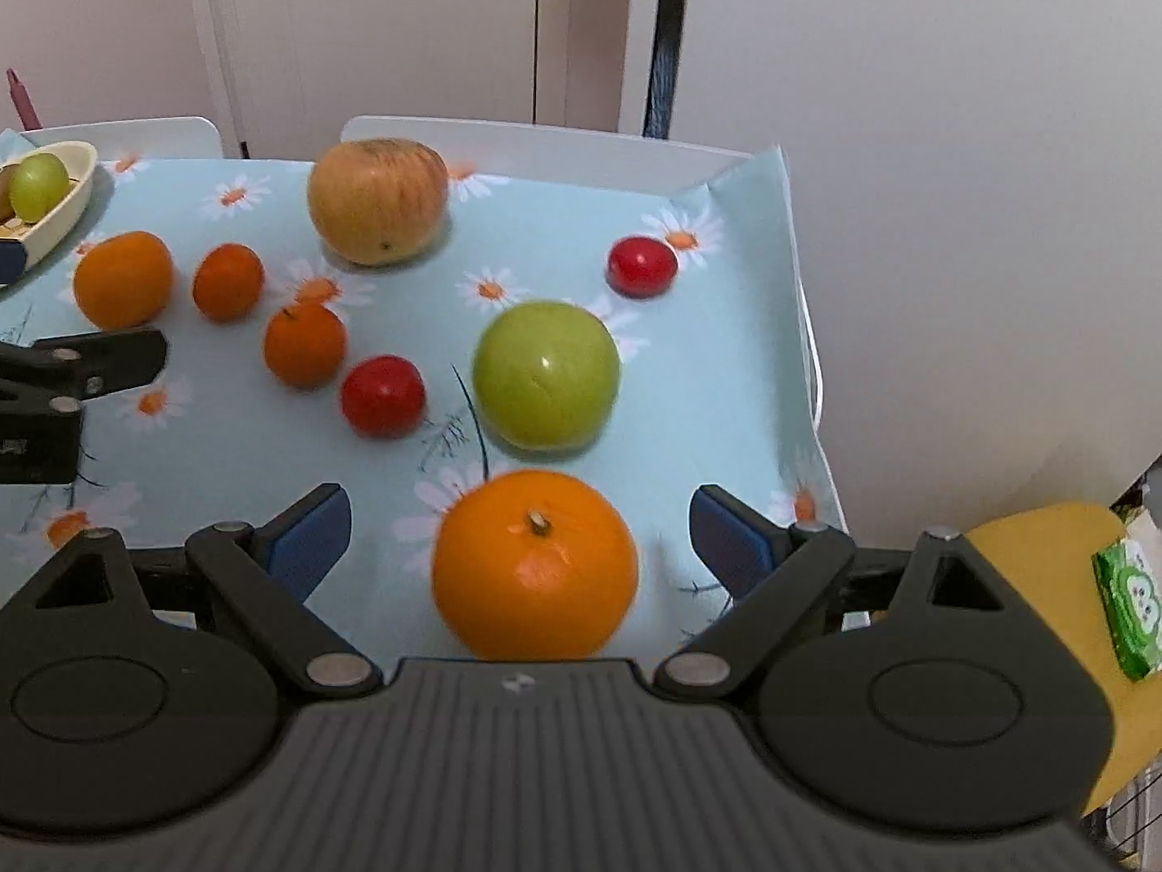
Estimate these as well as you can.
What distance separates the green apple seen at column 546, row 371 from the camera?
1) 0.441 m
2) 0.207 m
2
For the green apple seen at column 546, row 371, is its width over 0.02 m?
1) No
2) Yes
2
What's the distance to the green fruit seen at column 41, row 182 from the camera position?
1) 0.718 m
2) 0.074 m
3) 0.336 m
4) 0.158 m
3
